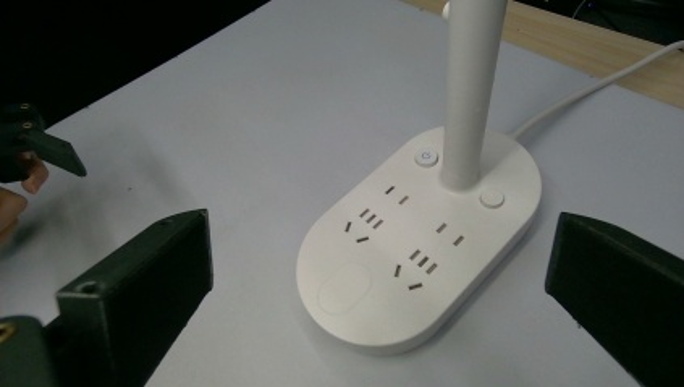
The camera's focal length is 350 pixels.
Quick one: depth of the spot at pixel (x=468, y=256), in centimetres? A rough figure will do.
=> I'd say 20 cm.
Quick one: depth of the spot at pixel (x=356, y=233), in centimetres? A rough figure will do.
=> I'd say 23 cm.
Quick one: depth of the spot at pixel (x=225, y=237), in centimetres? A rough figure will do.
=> I'd say 28 cm.
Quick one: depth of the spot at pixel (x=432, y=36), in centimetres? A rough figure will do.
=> I'd say 38 cm.
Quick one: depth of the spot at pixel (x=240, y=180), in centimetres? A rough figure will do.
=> I'd say 32 cm.
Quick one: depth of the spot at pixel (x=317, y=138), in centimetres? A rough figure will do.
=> I'd say 33 cm.
